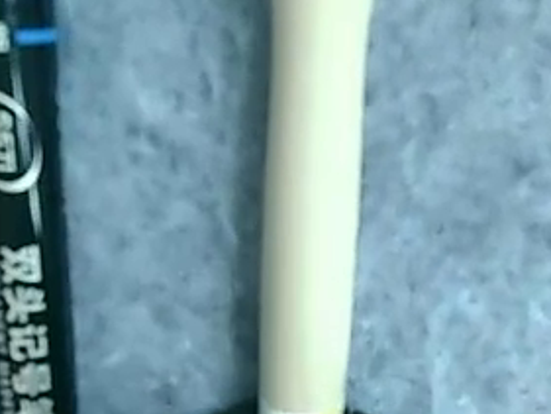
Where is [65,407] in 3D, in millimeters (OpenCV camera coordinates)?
(-32, 31, 137)

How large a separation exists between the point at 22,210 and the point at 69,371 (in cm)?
2.7

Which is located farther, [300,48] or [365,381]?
[365,381]

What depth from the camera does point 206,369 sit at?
0.146m

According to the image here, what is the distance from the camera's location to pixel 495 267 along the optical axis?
5.34 inches

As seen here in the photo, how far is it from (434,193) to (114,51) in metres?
0.052

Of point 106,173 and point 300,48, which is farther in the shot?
point 106,173

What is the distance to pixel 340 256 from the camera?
4.66 inches

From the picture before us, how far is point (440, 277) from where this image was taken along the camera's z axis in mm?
137

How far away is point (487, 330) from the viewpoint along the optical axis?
13.8cm

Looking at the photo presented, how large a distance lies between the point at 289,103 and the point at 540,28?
0.133 ft

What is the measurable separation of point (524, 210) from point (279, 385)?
46mm

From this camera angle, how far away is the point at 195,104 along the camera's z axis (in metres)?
0.134

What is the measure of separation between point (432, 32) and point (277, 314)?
0.046 metres

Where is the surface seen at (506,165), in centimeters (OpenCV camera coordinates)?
(3.5, -0.6, 13.1)

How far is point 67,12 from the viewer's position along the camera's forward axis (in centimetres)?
13.2

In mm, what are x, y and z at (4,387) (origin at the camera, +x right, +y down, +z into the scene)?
(-40, 27, 134)

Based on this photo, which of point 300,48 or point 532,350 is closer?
point 300,48

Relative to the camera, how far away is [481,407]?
0.466ft

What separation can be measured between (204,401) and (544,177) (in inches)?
2.60

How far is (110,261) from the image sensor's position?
5.59 inches
